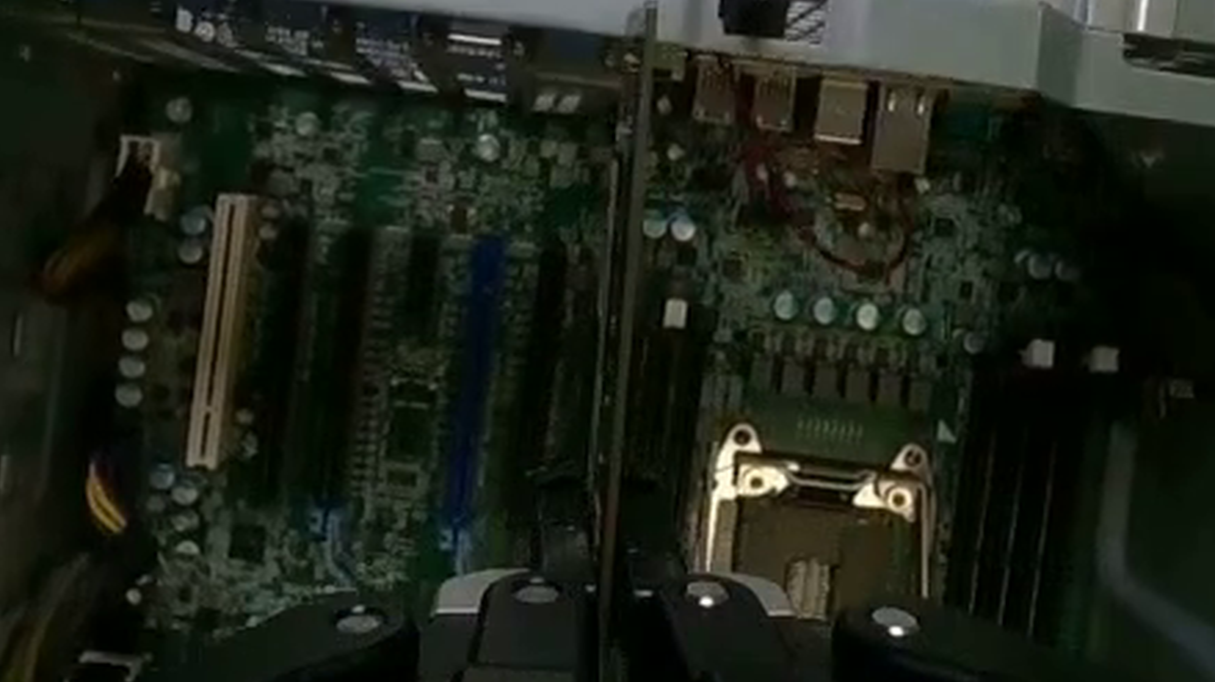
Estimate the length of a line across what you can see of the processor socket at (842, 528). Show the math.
Physical size ~ 7.4 cm
Opposite edges: (705, 511), (929, 540)
Size in pixels = sqrt((929 - 705)**2 + (540 - 511)**2) = 226 px
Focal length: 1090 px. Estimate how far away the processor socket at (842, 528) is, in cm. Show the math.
Distance from the camera = focal length * physical size / size in pixels = 1090 * 7.4 / 226 = 35.7 cm
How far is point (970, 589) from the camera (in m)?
0.351
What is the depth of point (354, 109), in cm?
35.3
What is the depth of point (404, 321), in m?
0.353
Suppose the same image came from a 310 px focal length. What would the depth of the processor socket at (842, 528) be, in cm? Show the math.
Distance from the camera = focal length * physical size / size in pixels = 310 * 7.4 / 226 = 10.2 cm
